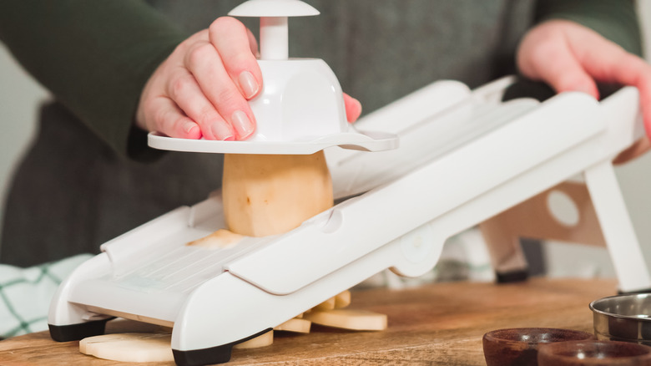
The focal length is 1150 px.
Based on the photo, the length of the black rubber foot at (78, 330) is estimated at 38 mm.
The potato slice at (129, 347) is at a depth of 630 mm.
